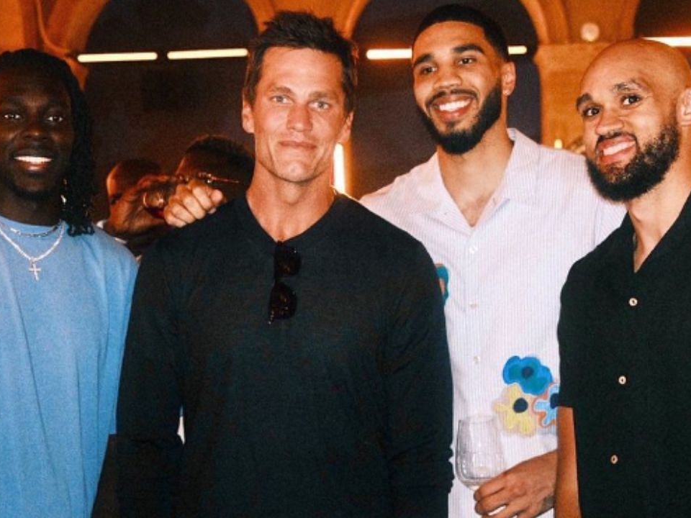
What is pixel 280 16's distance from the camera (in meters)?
2.24

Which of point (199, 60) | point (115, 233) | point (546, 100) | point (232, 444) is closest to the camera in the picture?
point (232, 444)

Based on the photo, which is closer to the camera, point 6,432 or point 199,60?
point 6,432

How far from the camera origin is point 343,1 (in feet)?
31.0

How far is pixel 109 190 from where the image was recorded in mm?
6153

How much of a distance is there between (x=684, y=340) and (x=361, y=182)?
9482 mm

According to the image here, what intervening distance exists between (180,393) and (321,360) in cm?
41

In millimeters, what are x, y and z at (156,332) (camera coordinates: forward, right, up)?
(2116, -495, -194)

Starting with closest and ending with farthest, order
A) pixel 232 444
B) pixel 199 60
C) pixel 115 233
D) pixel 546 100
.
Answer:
pixel 232 444 → pixel 115 233 → pixel 546 100 → pixel 199 60

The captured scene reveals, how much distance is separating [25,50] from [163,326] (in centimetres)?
87

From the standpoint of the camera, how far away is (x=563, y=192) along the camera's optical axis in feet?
8.60

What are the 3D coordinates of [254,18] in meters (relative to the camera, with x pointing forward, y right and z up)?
(9.81, -1.11, 2.94)

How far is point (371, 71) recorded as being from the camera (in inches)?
439

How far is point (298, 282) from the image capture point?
2107 millimetres

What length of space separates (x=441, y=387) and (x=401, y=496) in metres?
0.30

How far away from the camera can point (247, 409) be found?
202cm

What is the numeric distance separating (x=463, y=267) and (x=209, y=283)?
2.89ft

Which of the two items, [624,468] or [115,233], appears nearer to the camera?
[624,468]

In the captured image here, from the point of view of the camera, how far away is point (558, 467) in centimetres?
236

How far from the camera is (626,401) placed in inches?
80.8

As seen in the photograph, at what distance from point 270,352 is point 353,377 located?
22 cm

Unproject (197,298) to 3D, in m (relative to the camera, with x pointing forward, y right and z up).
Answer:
(2.11, -0.39, -0.10)

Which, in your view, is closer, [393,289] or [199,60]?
[393,289]
